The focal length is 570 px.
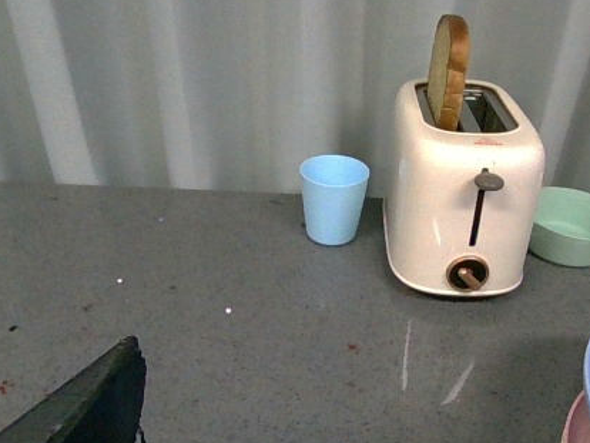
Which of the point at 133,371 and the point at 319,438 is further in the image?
the point at 319,438

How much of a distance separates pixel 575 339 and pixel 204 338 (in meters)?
0.339

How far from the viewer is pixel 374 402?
44.5 centimetres

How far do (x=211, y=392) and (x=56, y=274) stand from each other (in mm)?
250

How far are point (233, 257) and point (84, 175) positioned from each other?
0.915 ft

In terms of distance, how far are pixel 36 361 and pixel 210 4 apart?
42.6cm

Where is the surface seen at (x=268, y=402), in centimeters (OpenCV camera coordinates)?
(-2.1, 14.3, 44.8)

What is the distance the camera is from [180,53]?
0.675 metres

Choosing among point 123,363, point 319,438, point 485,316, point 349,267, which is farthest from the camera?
point 349,267

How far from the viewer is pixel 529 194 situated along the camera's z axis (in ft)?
1.614

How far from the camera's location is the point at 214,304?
560mm

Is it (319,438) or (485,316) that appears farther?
(485,316)

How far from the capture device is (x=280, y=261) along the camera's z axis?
0.624 metres

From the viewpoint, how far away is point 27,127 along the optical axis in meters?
0.773

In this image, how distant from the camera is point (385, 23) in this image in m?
0.657

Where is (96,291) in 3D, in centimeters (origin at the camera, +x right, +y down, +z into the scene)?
(-19.9, 7.1, 58.1)

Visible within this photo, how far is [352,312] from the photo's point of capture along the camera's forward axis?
21.46 inches

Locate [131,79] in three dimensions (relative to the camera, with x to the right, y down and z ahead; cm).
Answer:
(-20.4, -17.8, 72.9)

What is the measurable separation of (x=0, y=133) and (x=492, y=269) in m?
0.655

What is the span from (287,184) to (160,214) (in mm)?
170

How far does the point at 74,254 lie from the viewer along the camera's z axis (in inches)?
25.19

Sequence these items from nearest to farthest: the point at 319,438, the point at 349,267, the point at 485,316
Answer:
the point at 319,438, the point at 485,316, the point at 349,267

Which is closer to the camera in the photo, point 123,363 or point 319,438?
point 123,363
